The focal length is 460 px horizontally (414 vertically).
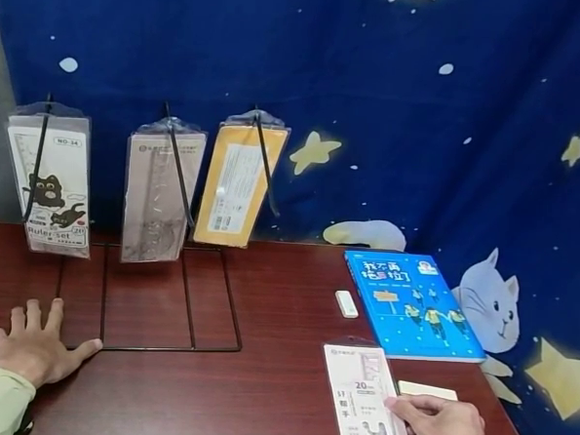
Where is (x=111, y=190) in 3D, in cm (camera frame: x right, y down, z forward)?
(-24.4, -4.4, 61.3)

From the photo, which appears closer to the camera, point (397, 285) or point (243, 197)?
point (243, 197)

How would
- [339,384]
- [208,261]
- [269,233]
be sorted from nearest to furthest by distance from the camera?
[339,384]
[208,261]
[269,233]

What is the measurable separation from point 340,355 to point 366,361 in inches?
1.40

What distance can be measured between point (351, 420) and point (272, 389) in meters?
0.10

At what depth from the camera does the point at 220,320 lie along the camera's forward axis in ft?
2.10

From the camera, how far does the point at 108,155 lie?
571mm

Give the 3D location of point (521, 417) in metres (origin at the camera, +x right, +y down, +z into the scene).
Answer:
(0.289, 0.286, 0.648)

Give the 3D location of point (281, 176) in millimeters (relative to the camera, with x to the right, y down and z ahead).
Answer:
(-13, -65, 687)

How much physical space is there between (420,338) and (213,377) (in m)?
0.32

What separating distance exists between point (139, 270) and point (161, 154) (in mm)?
244

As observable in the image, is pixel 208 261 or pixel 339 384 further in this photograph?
pixel 208 261

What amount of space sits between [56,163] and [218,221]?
24.2cm

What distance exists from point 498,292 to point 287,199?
0.32 meters

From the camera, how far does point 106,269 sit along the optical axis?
0.64 m

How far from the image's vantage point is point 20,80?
0.47m

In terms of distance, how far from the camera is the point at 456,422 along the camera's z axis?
1.770 ft

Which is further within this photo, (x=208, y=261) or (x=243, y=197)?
(x=208, y=261)

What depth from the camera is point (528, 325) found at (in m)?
0.65

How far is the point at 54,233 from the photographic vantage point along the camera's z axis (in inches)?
21.44

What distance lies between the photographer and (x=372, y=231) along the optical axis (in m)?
0.82

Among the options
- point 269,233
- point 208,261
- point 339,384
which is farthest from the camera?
point 269,233

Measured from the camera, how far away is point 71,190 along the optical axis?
50.2 cm
